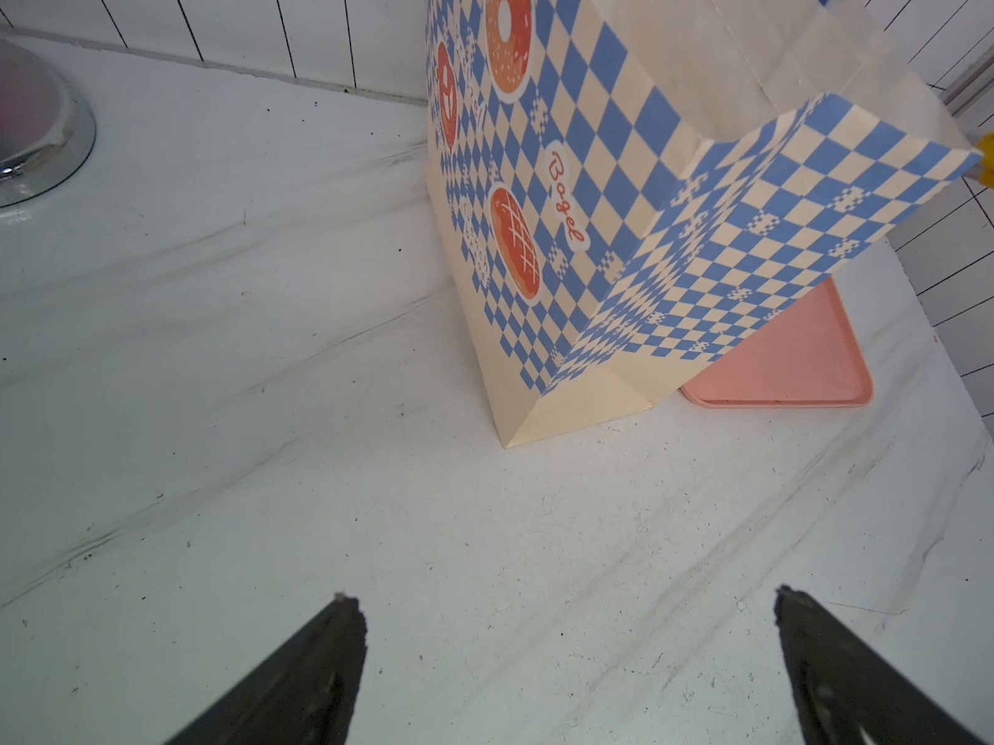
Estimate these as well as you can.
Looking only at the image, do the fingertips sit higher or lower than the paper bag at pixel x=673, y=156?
lower
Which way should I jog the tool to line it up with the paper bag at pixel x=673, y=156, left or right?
right
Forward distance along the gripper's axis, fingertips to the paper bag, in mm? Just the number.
53
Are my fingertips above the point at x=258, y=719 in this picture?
yes
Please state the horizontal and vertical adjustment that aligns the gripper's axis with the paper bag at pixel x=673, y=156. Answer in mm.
29 to the right / 86 up
